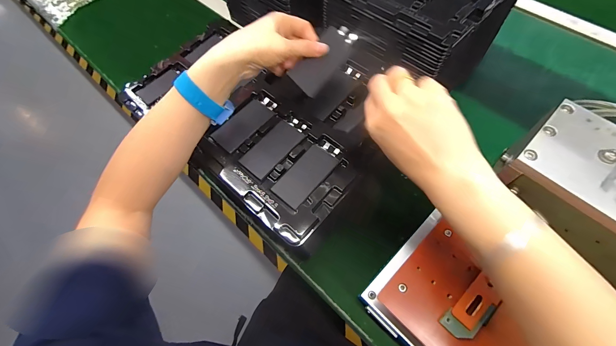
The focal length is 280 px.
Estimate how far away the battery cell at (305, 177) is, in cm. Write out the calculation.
Endpoints: (327, 152), (282, 200)
True size ≈ 8.3 cm
Apparent size = √((327 − 282)² + (200 − 152)²) = 66 px
Depth = focal length × true size ÷ apparent size = 280 × 8.3 ÷ 66 = 35.2 cm
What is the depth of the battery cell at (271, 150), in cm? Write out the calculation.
Endpoints: (249, 171), (294, 127)
True size ≈ 8.2 cm
Apparent size = √((294 − 249)² + (171 − 127)²) = 63 px
Depth = focal length × true size ÷ apparent size = 280 × 8.2 ÷ 63 = 36.4 cm
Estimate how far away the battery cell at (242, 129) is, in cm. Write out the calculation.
Endpoints: (219, 145), (264, 105)
True size ≈ 8.3 cm
Apparent size = √((264 − 219)² + (145 − 105)²) = 60 px
Depth = focal length × true size ÷ apparent size = 280 × 8.3 ÷ 60 = 38.7 cm
